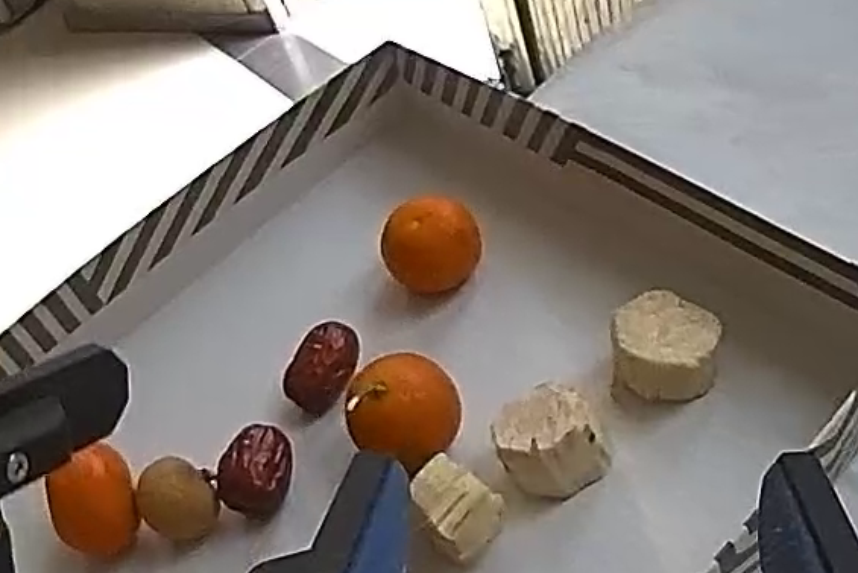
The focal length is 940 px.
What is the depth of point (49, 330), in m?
0.288
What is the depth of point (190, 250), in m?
0.320
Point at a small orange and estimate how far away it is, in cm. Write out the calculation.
Position in the image: (430, 242)
Opposite edges: (380, 244), (482, 244)
Size in the image = 482 − 380 = 102 px
True size ≈ 3.2 cm
Depth = focal length × true size ÷ size in the image = 940 × 3.2 ÷ 102 = 29.5 cm
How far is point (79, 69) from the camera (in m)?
2.049
